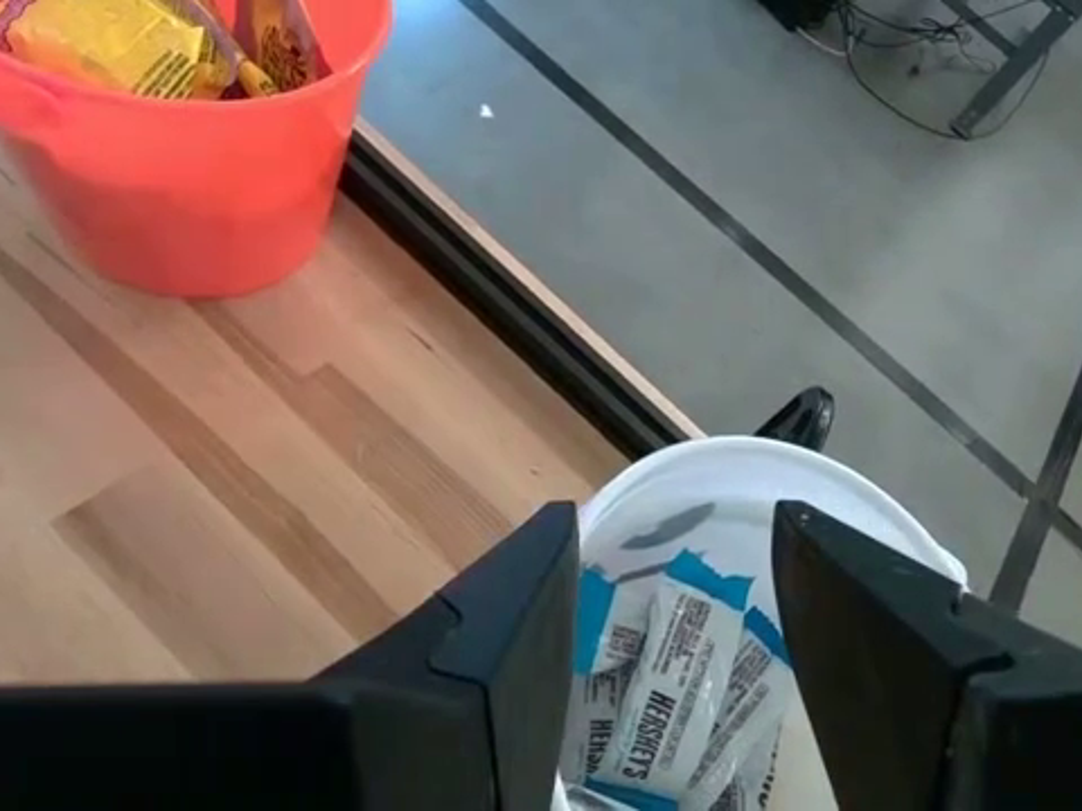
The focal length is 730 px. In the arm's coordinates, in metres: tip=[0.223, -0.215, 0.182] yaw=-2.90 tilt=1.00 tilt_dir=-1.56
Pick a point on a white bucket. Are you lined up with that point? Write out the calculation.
White bucket: pixel (785, 460)
Going straight down, the gripper lands at: (463, 743)
Gap right in the picture ≈ 0.074 m
Gap up in the picture ≈ 0.071 m
Picture right, in the arm's axes = (cos(yaw), sin(yaw)) = (cos(-2.90), sin(-2.90)) = (-0.971, -0.239)
Picture up, in the arm's axes = (-sin(yaw), cos(yaw)) = (0.239, -0.971)
Move = gap right × picture right + gap up × picture up = 0.074 × (-0.971, -0.239) + 0.071 × (0.239, -0.971) = (-0.055, -0.087) m
New position = tip + move = (0.223, -0.215) + (-0.055, -0.087) = (0.168, -0.302) m
Length of the move = √((-0.055)² + (-0.087)²) = 0.103 m
Lined up (within 0.02 m)? 0.103 ≥ 0.02, so no
